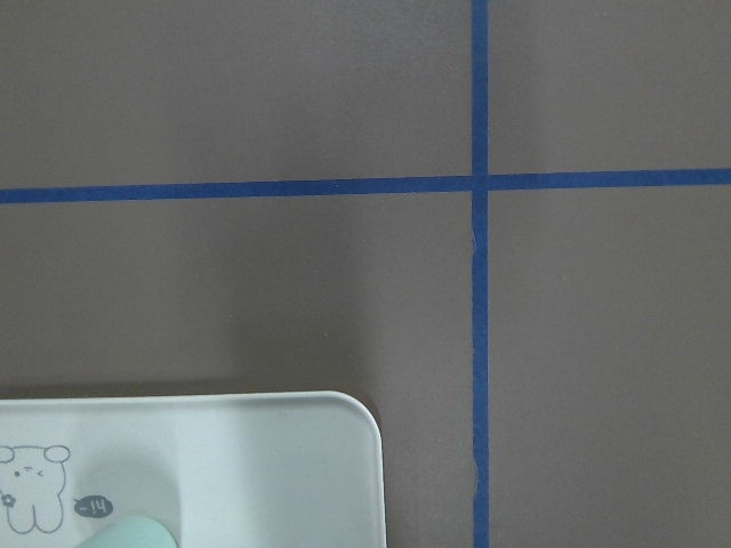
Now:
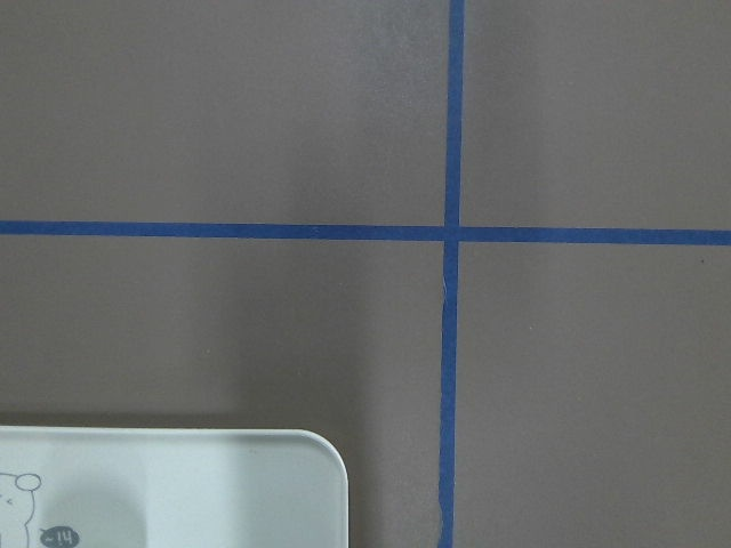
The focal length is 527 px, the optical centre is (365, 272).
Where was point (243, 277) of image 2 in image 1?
[263, 238]
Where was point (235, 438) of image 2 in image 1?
[264, 402]
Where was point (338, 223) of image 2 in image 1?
[359, 176]
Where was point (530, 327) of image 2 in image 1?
[564, 277]
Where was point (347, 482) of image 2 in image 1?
[380, 440]
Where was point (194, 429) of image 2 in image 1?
[222, 395]
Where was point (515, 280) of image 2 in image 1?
[548, 229]
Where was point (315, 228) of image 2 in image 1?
[335, 183]
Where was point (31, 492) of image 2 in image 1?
[61, 463]
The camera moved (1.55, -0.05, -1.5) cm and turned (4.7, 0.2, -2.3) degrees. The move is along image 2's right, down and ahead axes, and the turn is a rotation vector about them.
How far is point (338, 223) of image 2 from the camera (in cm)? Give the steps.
Match in image 1: (359, 176)
Lens distortion: small
Corrected for the turn = (359, 176) rotated by (-4.7, -0.2, 2.3) degrees = (360, 220)
Shift in x = 360 - 338 = 22 px
Pixels from centre = 360 - 365 = -5 px
Depth = (focal length × move right - pixels from centre × move ahead) / shift = (527 × 1.55 - (-5) × (-1.5)) / 22 = (816.85 - 7.5) / 22 = 809.35 / 22 = 36.8 cm
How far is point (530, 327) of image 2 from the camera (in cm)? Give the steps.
Match in image 1: (564, 277)
Lens distortion: small
Corrected for the turn = (564, 277) rotated by (-4.7, -0.2, 2.3) degrees = (562, 328)
Shift in x = 562 - 530 = 32 px
Pixels from centre = 562 - 365 = 197 px
Depth = (focal length × move right - pixels from centre × move ahead) / shift = (527 × 1.55 - 197 × (-1.5)) / 32 = (816.85 - (-295.5)) / 32 = 1112.35 / 32 = 34.8 cm
